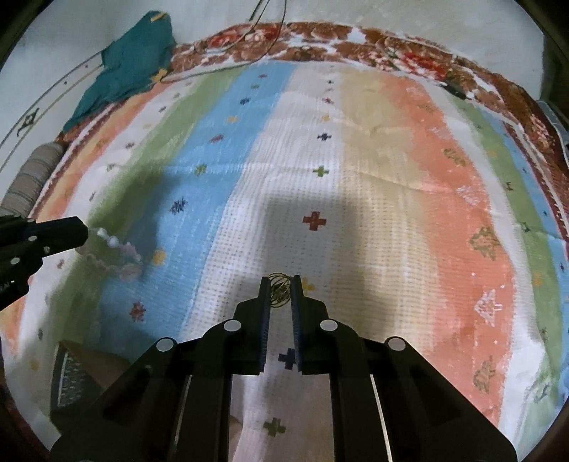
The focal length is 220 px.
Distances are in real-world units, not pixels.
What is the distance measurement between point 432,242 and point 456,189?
0.09 meters

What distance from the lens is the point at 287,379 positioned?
12.8cm

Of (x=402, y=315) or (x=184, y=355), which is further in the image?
(x=402, y=315)

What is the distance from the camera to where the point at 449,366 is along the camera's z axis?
11.5cm

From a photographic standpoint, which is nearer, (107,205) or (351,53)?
(107,205)

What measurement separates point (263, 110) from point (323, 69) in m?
0.24

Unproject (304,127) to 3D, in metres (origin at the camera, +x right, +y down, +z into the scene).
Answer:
(0.027, -0.138, 0.263)

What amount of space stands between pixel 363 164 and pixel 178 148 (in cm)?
24.9

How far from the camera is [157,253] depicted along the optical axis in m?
0.19

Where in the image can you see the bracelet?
(114, 254)

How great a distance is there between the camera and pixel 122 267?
18.2 cm

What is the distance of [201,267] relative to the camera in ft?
0.58

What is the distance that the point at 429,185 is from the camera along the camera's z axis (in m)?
0.20

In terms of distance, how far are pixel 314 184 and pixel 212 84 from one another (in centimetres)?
38.4

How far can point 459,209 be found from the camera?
0.18m

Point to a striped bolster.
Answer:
(28, 185)

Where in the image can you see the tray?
(71, 377)

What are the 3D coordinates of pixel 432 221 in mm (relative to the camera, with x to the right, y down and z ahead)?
(146, -11, 179)

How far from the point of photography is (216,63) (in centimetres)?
48.4

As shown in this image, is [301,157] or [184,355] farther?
[301,157]
